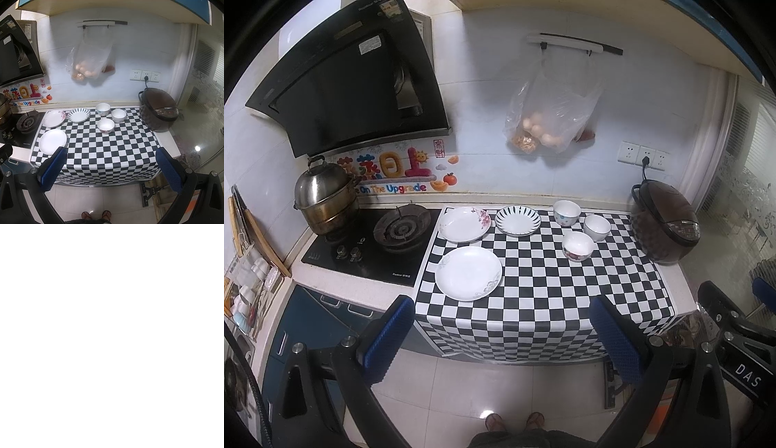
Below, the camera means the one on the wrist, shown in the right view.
Depth estimate for the dotted bowl at (566, 213), please.
[1] 149.3 cm [2] 80.9 cm
2
Not the pixel distance, the real one: how far is the steel pot at (323, 203) from the white bowl at (598, 228)?
[1] 63.0 cm [2] 107.6 cm
2
Tell me the width of the plain white plate at (468, 273) in the real world.
[1] 21.1 cm [2] 4.7 cm [3] 10.0 cm [4] 44.6 cm
1
Between the flowered bowl at (578, 245) and the black hood at (352, 82), how far is it?
[1] 195.3 cm [2] 426.0 cm [3] 89.5 cm [4] 41.0 cm
3
